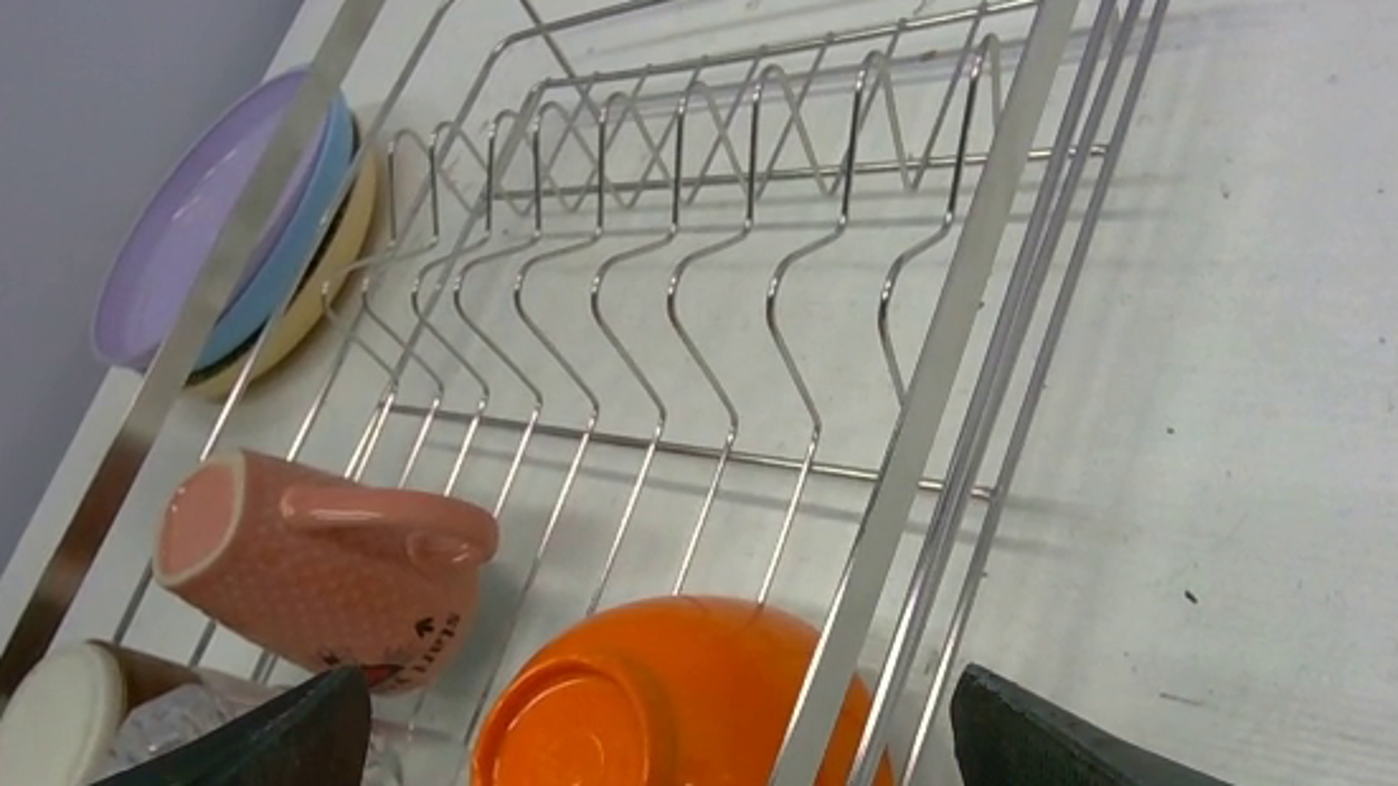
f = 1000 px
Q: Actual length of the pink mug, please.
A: Approximately 101mm.
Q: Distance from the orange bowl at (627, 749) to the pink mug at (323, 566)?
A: Approximately 132mm.
